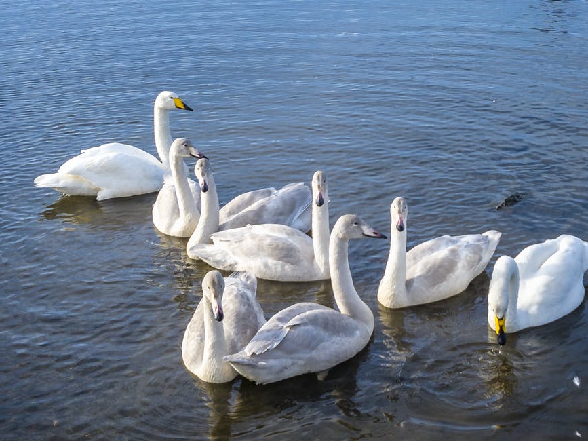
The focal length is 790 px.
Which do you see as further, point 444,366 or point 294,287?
point 294,287

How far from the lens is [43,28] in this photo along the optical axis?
26854 millimetres

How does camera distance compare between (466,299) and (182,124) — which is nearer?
(466,299)

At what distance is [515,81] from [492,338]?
1065 centimetres

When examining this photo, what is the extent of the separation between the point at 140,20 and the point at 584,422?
77.3ft

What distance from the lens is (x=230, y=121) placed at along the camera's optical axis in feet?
56.0

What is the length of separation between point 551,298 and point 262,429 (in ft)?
12.7

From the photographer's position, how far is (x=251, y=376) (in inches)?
326

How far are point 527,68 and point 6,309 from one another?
13840mm

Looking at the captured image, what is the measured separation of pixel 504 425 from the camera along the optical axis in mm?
7685

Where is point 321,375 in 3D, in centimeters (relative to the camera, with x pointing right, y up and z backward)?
(30, -169, -857)

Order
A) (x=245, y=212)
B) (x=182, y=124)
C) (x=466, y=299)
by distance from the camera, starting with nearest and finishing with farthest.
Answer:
(x=466, y=299)
(x=245, y=212)
(x=182, y=124)

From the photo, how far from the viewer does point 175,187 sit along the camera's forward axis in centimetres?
1244

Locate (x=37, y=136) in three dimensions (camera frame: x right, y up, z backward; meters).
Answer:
(-5.44, 1.79, -16.65)

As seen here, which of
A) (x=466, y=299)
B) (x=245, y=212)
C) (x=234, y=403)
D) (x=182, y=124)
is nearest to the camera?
(x=234, y=403)

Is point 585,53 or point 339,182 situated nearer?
point 339,182

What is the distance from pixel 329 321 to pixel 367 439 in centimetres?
151

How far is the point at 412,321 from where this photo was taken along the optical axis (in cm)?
959

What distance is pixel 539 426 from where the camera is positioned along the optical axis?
25.1 ft

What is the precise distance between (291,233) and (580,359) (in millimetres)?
4231

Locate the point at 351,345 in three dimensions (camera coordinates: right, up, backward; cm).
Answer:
(64, -138, -870)

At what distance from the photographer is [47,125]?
1726cm

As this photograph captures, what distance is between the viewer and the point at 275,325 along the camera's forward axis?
28.2ft
